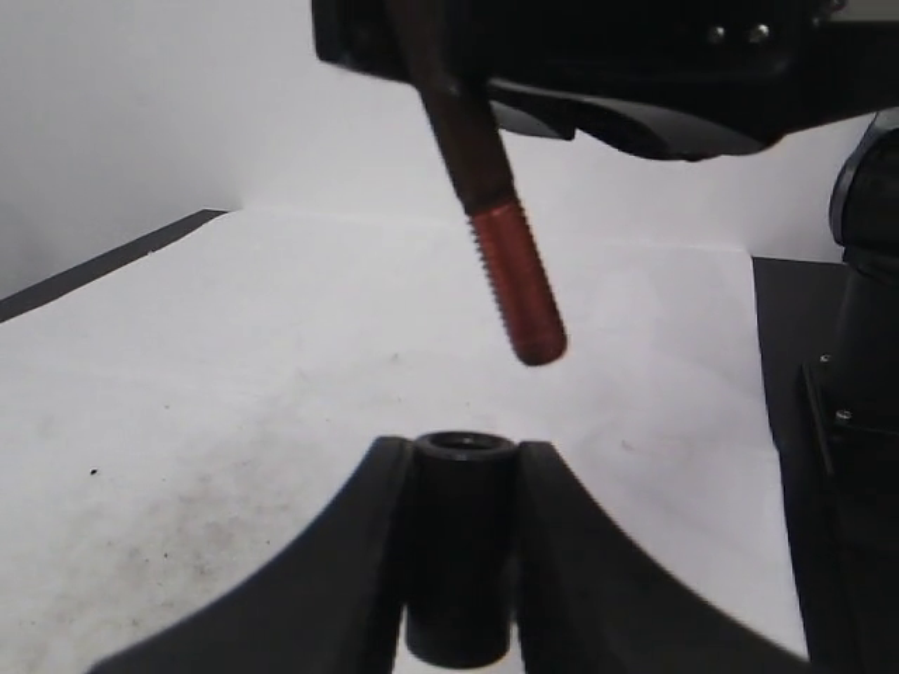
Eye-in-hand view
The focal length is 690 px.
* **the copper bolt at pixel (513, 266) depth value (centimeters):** 11.1
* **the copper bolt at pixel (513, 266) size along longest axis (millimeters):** 28
